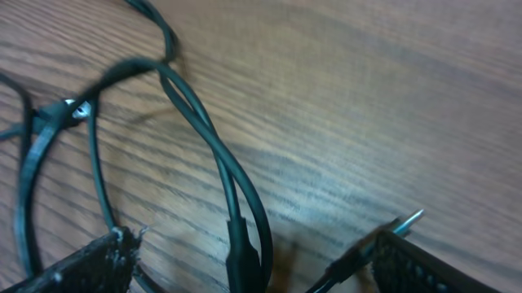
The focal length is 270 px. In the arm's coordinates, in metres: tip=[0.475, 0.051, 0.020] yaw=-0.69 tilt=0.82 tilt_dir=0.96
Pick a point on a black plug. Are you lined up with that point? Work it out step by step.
Black plug: at (250, 273)
Going straight down, the gripper lands at: (263, 244)
Error right in the picture ≈ -0.004 m
Error up in the picture ≈ -0.011 m
Picture right, in the arm's axes = (cos(yaw), sin(yaw)) = (cos(-0.69), sin(-0.69)) = (0.771, -0.637)
Picture up, in the arm's axes = (-sin(yaw), cos(yaw)) = (0.637, 0.771)
Move = error right × picture right + error up × picture up = -0.004 × (0.771, -0.637) + (-0.011) × (0.637, 0.771) = (-0.010, -0.006) m
Target = tip + move = (0.475, 0.051) + (-0.010, -0.006) = (0.465, 0.045) m
Length of the move = √((-0.010)² + (-0.006)²) = 0.012 m
Lined up (within 0.02 m)? 0.012 < 0.02, so yes
